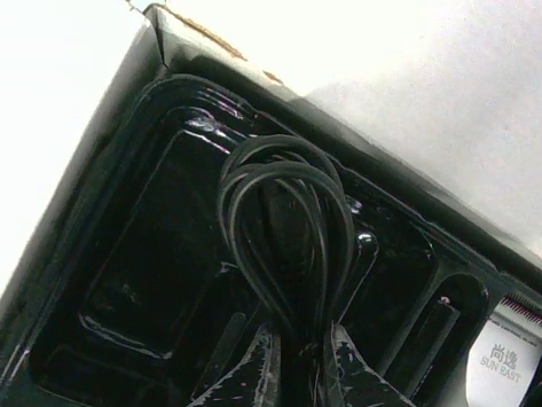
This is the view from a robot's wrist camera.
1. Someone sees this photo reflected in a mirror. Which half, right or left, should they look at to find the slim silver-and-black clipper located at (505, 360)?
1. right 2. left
2.
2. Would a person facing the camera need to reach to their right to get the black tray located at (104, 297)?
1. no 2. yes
2.
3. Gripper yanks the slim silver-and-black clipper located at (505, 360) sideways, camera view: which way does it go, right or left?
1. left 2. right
1.
